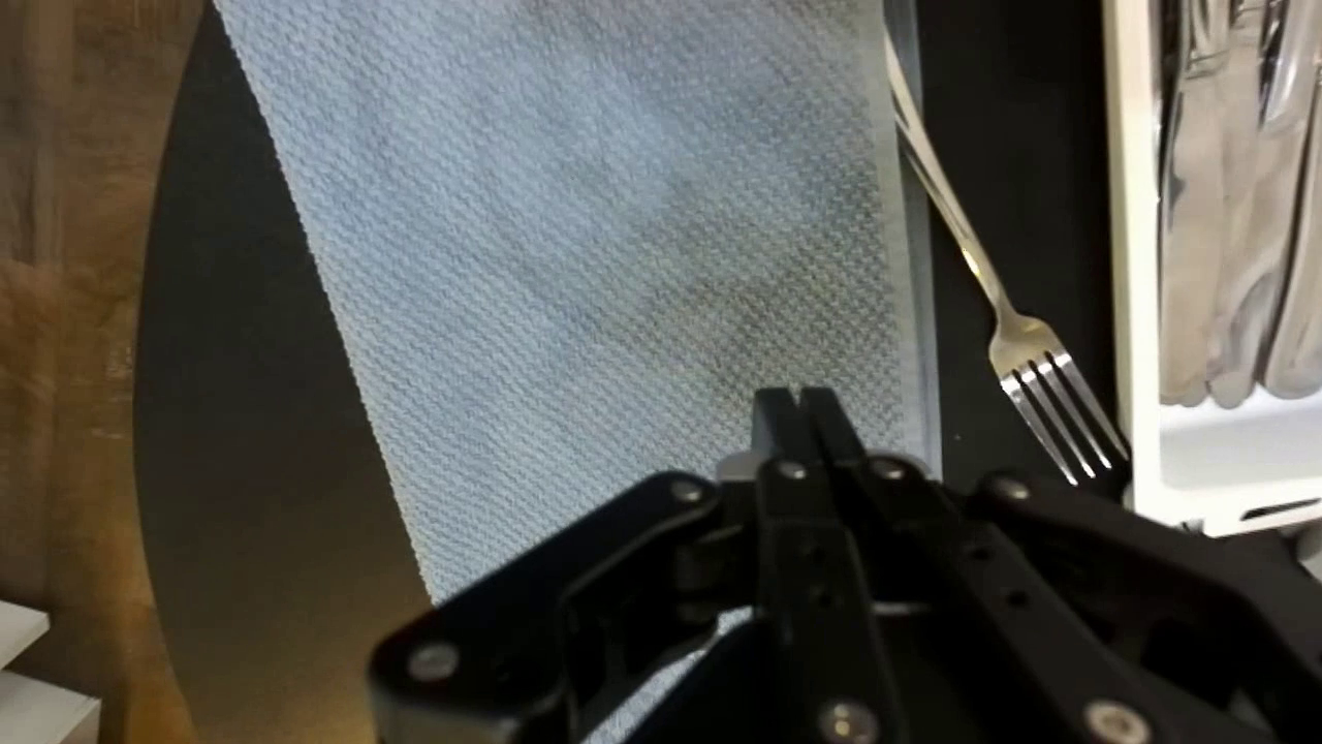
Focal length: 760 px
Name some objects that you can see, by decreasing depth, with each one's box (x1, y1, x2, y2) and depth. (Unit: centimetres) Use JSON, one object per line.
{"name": "silver fork", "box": [884, 35, 1128, 485], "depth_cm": 27.9}
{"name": "light blue cloth", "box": [218, 0, 937, 600], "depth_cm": 26.4}
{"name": "white cutlery tray", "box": [1101, 0, 1322, 536], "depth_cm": 26.1}
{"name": "silver knife", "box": [1159, 0, 1230, 405], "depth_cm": 24.6}

